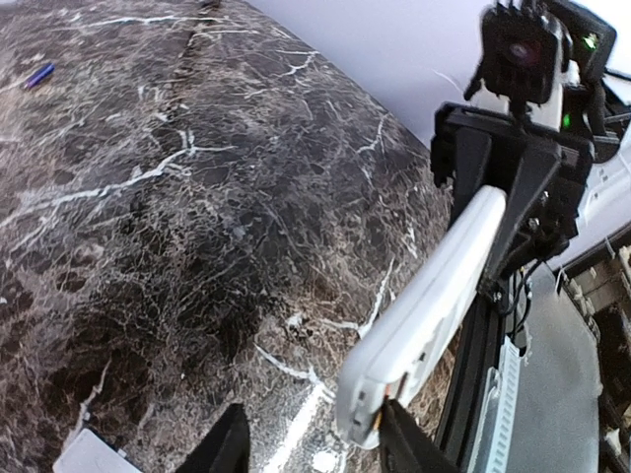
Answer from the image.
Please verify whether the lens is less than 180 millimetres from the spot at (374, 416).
Yep
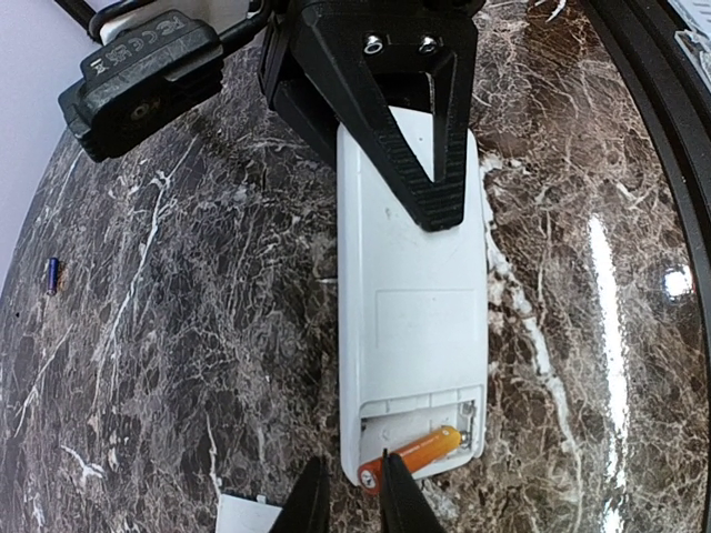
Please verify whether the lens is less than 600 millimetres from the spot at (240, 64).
Yep
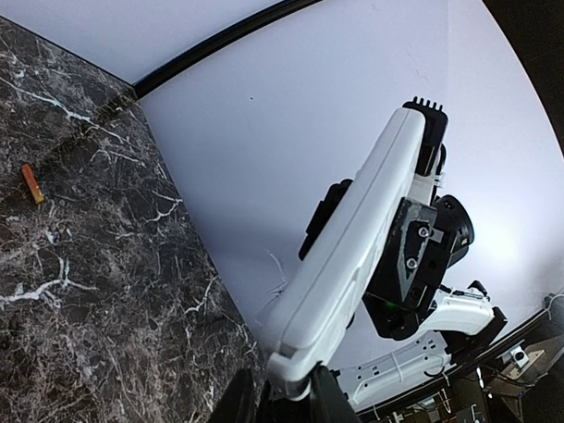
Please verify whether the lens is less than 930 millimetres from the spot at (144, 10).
Yep
